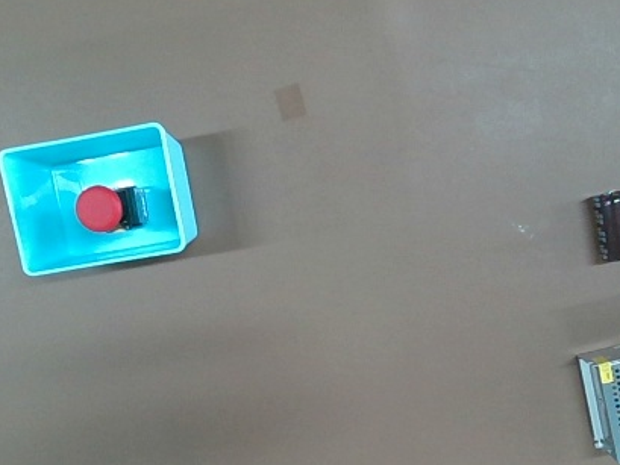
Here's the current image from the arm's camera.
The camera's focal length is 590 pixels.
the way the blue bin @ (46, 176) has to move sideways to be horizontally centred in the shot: right.
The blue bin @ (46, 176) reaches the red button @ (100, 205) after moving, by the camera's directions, 8.0 cm right, 3.7 cm down and 7.1 cm back.
